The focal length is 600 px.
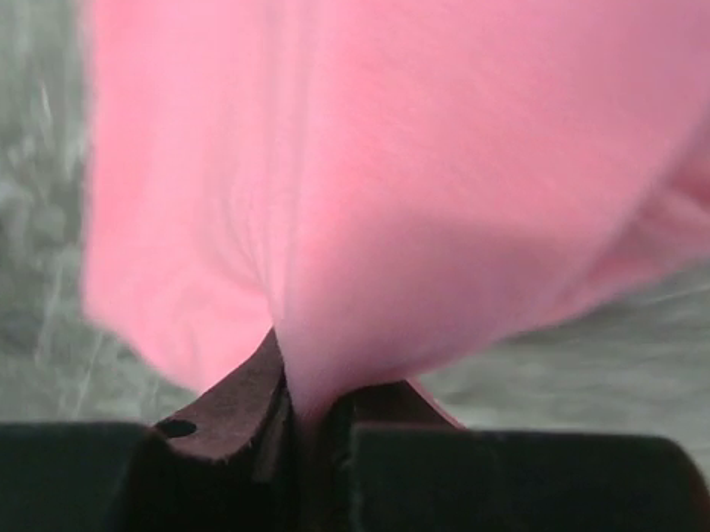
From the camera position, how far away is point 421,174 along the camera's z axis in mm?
174

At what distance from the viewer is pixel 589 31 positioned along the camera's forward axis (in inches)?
6.66

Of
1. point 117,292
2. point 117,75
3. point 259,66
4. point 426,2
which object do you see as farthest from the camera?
point 117,292

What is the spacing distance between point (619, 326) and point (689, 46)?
9.6 centimetres

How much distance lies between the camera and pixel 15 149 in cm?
25.0

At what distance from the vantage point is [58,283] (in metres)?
0.276

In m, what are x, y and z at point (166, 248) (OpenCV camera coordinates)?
(-0.076, -0.007, 0.241)

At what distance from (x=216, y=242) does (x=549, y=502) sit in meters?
0.208

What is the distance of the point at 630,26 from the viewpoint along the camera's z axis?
16.8cm

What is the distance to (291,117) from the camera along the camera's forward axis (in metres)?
0.191

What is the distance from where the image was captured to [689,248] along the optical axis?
0.192m

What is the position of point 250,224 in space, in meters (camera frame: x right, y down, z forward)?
(-0.037, -0.015, 0.212)

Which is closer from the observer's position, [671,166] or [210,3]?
[671,166]

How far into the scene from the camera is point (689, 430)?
225mm

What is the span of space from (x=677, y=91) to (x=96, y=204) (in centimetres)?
21.6

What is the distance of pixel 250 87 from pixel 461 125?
0.074m

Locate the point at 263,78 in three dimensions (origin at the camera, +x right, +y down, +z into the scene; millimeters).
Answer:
(-31, -63, 197)

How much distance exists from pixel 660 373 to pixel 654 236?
5.9 centimetres

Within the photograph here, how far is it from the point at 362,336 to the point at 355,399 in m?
0.034

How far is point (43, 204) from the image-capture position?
0.258 metres

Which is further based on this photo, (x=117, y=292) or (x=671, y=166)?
(x=117, y=292)

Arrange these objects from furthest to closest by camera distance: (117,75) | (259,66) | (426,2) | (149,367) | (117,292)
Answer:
(149,367)
(117,292)
(117,75)
(259,66)
(426,2)

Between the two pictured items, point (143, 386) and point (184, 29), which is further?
point (143, 386)
